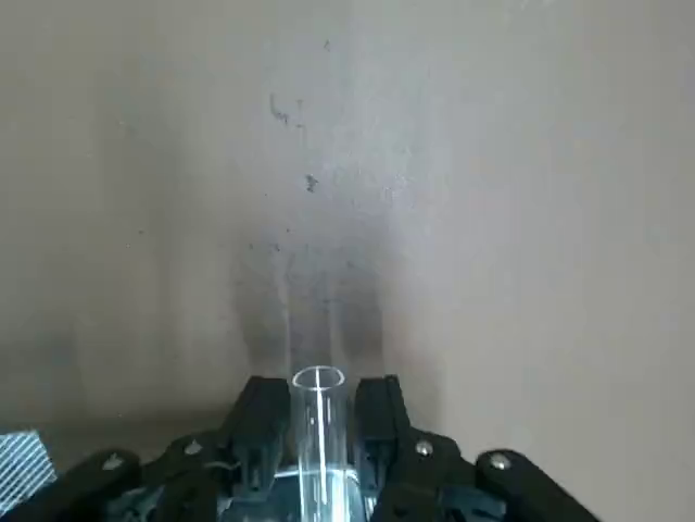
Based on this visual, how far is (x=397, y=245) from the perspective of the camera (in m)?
0.19

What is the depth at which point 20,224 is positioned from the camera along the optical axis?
184 mm

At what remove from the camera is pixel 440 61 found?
0.19 metres

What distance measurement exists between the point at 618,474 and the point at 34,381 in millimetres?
271

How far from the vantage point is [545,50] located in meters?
0.19

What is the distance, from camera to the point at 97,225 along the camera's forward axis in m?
0.18

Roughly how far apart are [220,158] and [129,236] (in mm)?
53

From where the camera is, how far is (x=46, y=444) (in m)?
0.19

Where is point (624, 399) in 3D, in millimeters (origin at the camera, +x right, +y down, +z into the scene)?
(127, 62, 194)

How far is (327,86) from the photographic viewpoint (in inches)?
7.35

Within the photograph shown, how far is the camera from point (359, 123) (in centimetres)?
18.7

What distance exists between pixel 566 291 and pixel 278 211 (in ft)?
0.45

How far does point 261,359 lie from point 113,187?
101mm

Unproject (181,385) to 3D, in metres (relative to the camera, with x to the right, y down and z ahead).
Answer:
(-0.076, 0.054, 0.188)
